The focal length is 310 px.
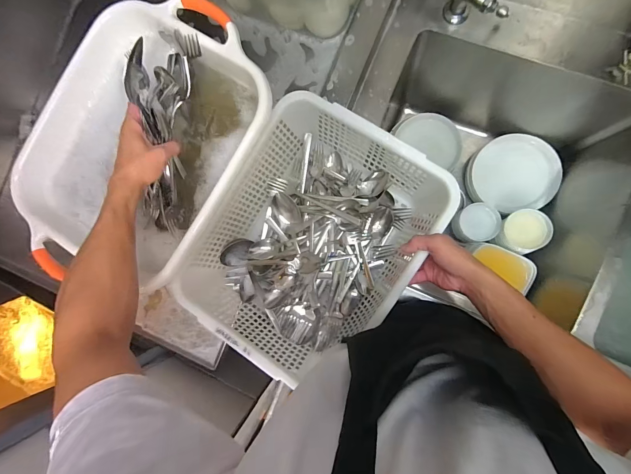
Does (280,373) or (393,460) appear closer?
(393,460)

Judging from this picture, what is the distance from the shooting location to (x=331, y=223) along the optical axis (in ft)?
1.94

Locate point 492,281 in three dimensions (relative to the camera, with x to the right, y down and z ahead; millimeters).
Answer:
(245, 62, 428)

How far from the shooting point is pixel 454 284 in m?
0.47

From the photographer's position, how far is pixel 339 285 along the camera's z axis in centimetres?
60.4

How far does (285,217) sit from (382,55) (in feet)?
1.39

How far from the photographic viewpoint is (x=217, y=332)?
527 millimetres

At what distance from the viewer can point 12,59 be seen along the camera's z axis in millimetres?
714

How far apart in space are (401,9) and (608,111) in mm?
520

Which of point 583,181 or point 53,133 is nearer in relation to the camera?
point 53,133

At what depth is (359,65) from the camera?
62.5 centimetres

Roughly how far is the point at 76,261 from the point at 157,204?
17.6cm

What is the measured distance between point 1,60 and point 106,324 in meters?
0.77

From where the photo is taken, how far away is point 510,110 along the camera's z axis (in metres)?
0.89

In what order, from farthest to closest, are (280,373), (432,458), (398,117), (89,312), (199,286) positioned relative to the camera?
1. (398,117)
2. (199,286)
3. (280,373)
4. (89,312)
5. (432,458)

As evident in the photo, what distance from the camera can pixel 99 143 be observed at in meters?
0.58

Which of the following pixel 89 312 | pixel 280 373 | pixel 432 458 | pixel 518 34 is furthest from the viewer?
pixel 518 34

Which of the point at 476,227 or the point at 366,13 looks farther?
the point at 476,227

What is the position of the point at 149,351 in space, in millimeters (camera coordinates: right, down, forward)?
(-335, 231, 622)

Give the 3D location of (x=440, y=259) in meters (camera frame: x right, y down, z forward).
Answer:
(0.186, 0.033, 0.456)

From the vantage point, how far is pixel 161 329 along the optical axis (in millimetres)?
674

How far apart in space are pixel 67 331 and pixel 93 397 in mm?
109

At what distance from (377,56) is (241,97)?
33.3 cm
